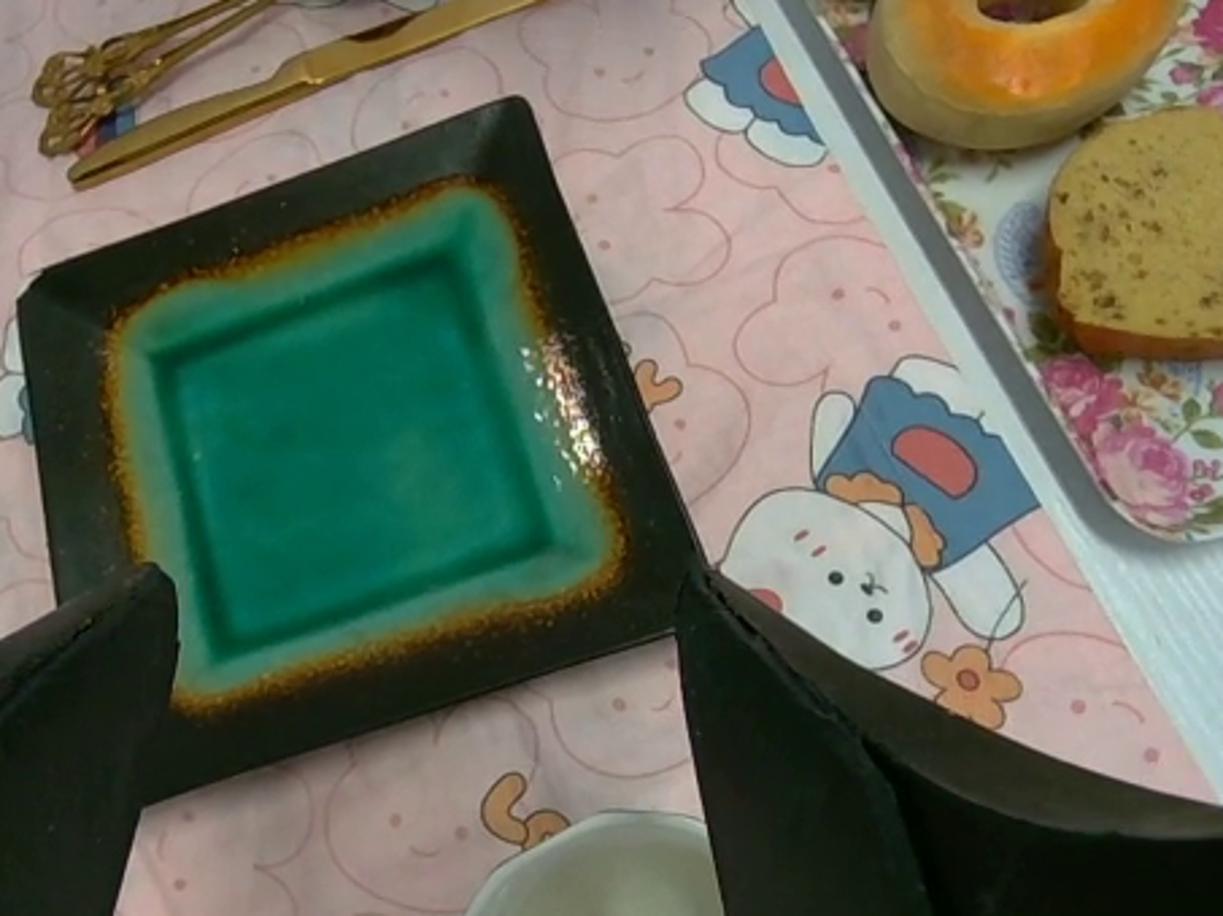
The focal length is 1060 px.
From the lens, the round bun at (1029,6) is about 359 mm away.
The distance from the round bun at (1029,6) to the slice at (1191,214) is 95 mm.
The plate at (341,398) has a width of 207 mm.
